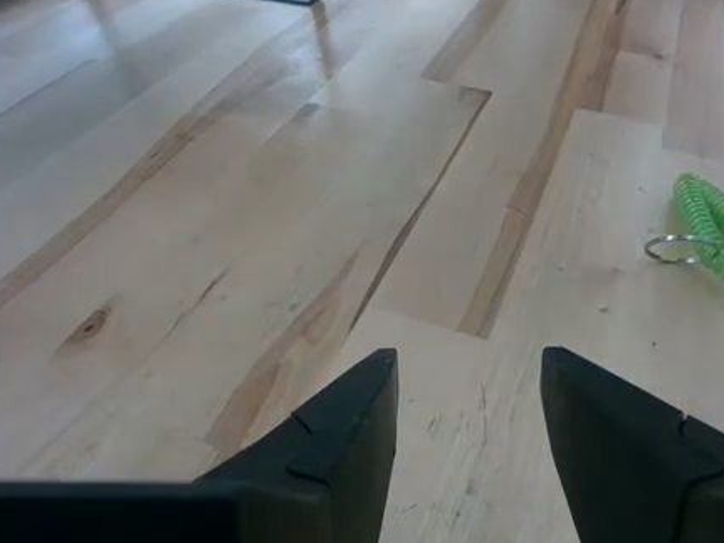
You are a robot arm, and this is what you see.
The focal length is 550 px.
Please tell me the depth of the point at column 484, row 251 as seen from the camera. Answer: 200 mm
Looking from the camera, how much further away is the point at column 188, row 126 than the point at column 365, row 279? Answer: 80 mm
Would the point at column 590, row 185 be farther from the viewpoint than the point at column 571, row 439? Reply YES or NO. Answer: YES
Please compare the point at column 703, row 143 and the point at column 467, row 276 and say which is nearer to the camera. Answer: The point at column 467, row 276
